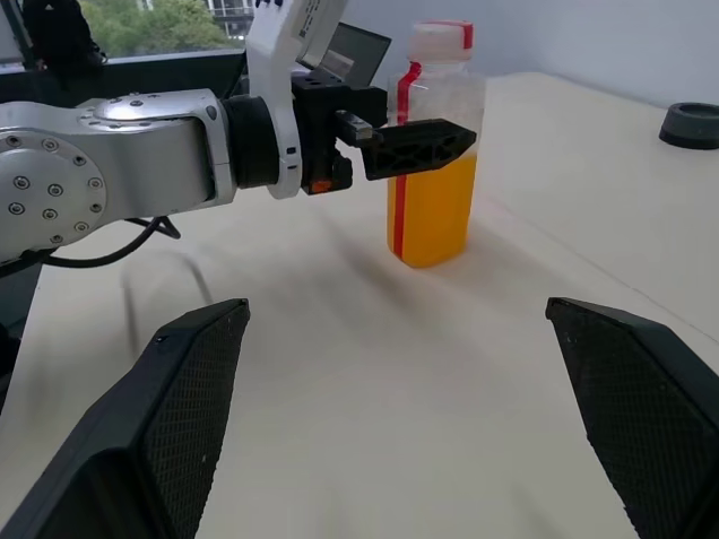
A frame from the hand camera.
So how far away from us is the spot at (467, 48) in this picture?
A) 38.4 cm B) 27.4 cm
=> B
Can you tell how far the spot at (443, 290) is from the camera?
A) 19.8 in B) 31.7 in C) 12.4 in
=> C
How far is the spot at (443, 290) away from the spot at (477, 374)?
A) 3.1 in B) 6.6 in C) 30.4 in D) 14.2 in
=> A
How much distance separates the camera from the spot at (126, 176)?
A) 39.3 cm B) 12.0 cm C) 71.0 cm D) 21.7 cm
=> D
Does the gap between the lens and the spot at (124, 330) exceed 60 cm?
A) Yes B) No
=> B
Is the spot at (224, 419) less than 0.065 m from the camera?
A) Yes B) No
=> B
